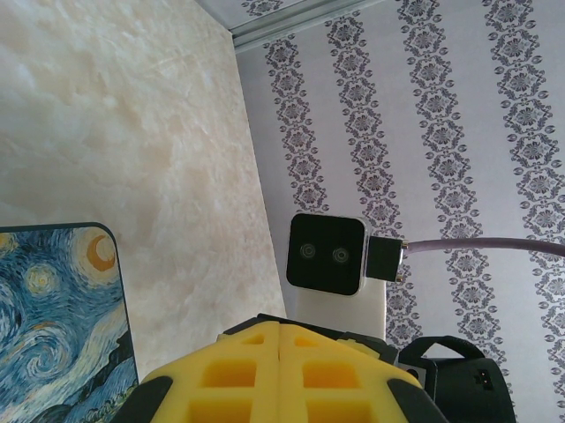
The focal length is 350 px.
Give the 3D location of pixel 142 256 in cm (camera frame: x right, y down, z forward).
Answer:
(-12.8, 4.0, 33.0)

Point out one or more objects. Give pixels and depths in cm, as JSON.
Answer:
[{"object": "starry-night tin", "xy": [53, 326], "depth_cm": 15.9}]

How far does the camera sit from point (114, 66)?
339 millimetres

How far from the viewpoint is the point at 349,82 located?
68.0 cm

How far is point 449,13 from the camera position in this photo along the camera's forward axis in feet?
2.017

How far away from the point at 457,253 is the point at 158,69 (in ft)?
1.900

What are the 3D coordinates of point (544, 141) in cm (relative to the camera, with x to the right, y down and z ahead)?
(45.3, -12.4, 58.1)

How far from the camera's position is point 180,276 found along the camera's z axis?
14.95 inches

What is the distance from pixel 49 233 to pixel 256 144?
1.983ft

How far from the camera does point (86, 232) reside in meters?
0.186

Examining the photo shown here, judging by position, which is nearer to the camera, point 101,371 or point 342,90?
point 101,371

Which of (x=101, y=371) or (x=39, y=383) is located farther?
(x=101, y=371)

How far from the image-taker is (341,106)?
0.687 metres

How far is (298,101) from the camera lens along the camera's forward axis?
0.712 metres

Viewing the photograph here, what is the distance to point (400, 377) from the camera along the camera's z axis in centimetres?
6.4

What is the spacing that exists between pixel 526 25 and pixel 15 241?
29.96 inches

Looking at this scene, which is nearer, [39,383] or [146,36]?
[39,383]

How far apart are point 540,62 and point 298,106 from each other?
1.382 ft
